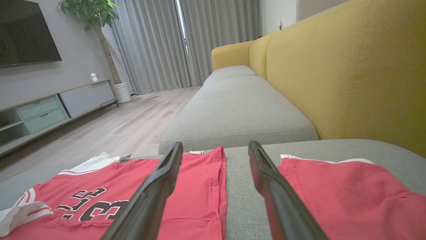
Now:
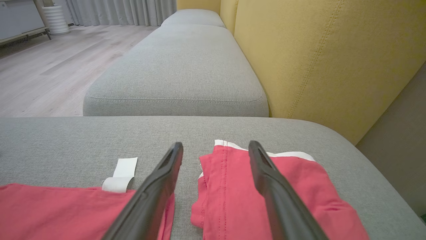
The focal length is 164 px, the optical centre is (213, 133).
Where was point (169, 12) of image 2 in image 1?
[206, 73]
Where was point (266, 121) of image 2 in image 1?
[319, 142]
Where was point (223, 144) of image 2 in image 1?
[288, 157]
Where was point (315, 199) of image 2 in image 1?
[383, 191]
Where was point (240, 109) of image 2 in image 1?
[290, 137]
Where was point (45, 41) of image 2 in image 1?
[114, 109]
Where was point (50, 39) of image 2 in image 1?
[118, 107]
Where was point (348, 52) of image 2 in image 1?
[382, 72]
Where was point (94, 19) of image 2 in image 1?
[149, 88]
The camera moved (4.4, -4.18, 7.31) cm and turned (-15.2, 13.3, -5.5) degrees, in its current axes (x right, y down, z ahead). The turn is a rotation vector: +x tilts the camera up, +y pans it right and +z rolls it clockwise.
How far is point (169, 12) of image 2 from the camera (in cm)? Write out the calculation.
Same point in image 1: (206, 73)
Lens distortion: small
Without the rotation = (206, 73) rotated by (15.2, -13.3, 5.5) degrees = (172, 11)
Disparity in x = 172 - 169 = 3 px, too small to triangulate
Depth: about 284.7 cm
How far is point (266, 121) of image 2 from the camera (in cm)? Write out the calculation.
Same point in image 1: (319, 142)
Lens distortion: small
Without the rotation = (319, 142) rotated by (15.2, -13.3, 5.5) degrees = (273, 107)
Disparity in y = 107 - 121 = -14 px
Pixels from centre = 107 - 133 = -26 px
Depth = (focal length * move down - pixels from centre * move ahead) / disparity = (164 * (-4.18) - (-26) * 7.31) / (-14) = (-685.52 - (-190.06)) / (-14) = -495.46 / (-14) = 35.4 cm
